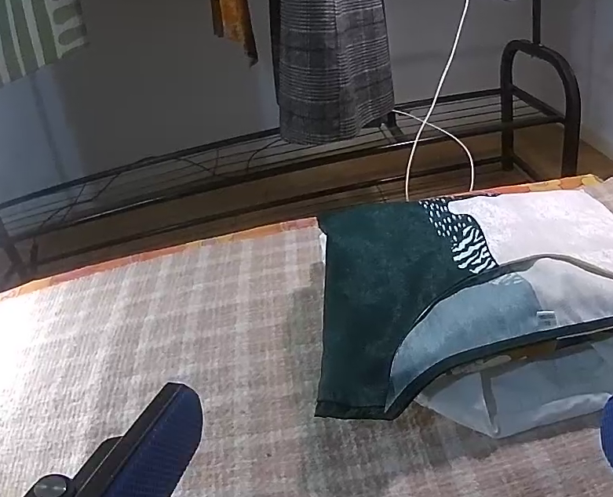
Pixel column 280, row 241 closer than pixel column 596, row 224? no
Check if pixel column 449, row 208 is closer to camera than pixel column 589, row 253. no
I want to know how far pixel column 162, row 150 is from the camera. 1.506 meters
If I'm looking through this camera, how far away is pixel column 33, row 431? 0.350 meters
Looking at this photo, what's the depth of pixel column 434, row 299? 0.328 meters
